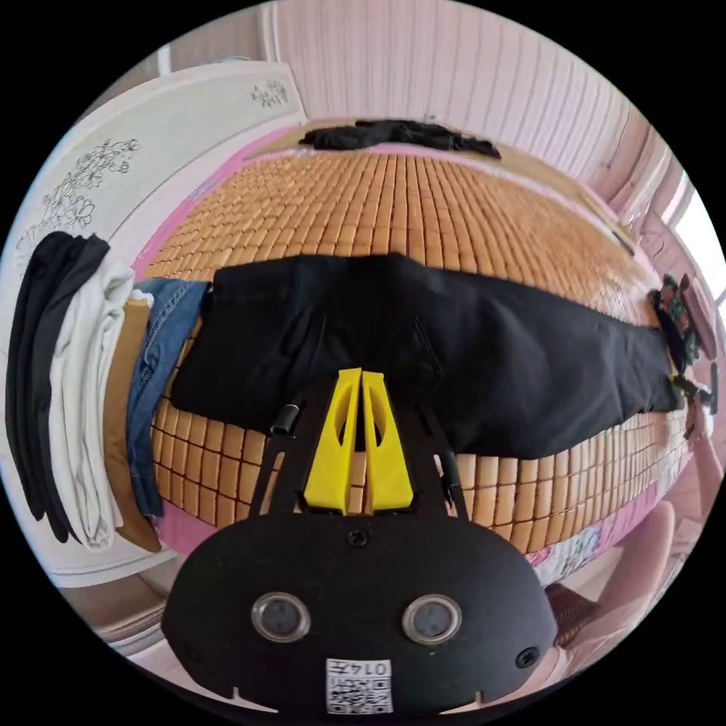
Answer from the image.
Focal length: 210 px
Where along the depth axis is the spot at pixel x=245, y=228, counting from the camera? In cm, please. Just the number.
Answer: 32.7
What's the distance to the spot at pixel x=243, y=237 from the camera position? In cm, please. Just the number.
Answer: 31.5
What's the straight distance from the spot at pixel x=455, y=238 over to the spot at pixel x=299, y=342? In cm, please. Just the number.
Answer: 31.3
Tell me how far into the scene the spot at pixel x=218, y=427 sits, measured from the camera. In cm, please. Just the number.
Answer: 19.9
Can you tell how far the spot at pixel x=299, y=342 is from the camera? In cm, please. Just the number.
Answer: 22.5
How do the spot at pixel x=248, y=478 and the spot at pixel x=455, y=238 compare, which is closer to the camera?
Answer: spot at pixel x=248, y=478
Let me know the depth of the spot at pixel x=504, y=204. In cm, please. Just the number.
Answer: 37.8
